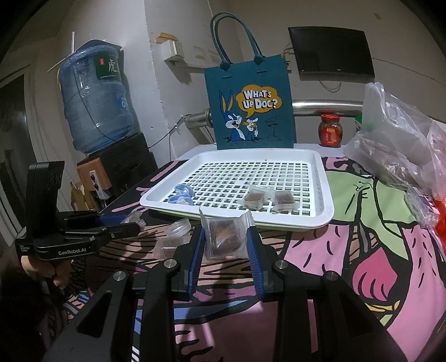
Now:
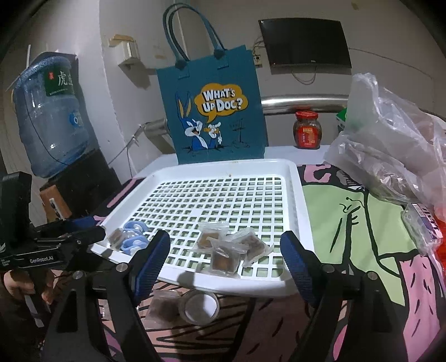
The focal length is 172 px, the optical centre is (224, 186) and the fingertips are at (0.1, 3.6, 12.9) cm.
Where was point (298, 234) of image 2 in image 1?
[322, 200]
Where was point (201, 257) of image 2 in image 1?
[247, 209]
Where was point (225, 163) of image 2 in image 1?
[262, 150]
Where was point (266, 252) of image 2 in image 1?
[297, 207]
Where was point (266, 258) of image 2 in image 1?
[297, 210]
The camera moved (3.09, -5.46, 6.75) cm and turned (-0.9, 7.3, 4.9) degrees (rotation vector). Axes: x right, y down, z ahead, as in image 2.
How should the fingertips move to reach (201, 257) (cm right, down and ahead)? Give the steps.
In image 1: (247, 209)
Lens distortion: too large to triangulate
Depth ≈ 19.0 cm
Right of the camera ≈ -2.8 cm
Down from the camera ≈ 8.4 cm
From the fingertips = (right, down, depth) - fingertips = (-2.8, 8.4, 19.0) - (0.1, 3.6, 12.9) = (-2.9, 4.8, 6.1) cm
Between the fingers? no
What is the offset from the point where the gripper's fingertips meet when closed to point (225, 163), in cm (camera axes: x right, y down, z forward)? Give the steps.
In image 1: (262, 150)
Lens distortion: too large to triangulate
Depth ≈ 34.6 cm
Right of the camera = (x - centre x) × depth / focal length = (225 - 224) × 34.6 / 172 = 0.2 cm
Down from the camera = (y - centre y) × depth / focal length = (163 - 186) × 34.6 / 172 = -4.6 cm
From the fingertips = (right, down, depth) - fingertips = (0.2, -4.6, 34.6) - (0.1, 3.6, 12.9) = (0.1, -8.2, 21.7) cm
Between the fingers? no
